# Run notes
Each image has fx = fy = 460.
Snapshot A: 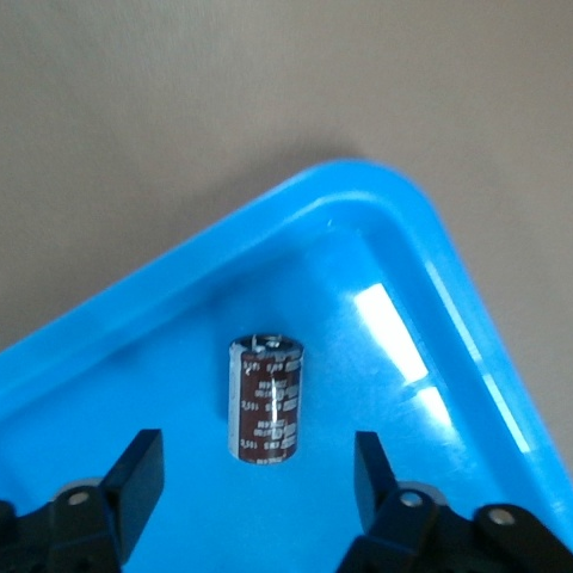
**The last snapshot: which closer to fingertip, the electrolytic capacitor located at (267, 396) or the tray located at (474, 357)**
electrolytic capacitor

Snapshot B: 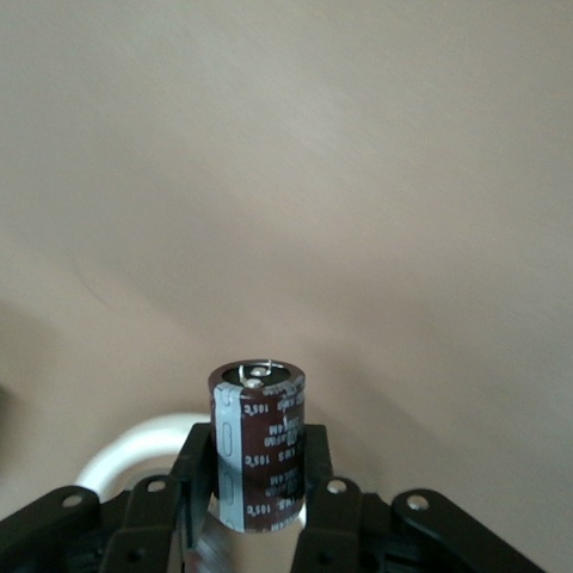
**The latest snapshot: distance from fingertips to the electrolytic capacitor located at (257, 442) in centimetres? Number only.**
3.6

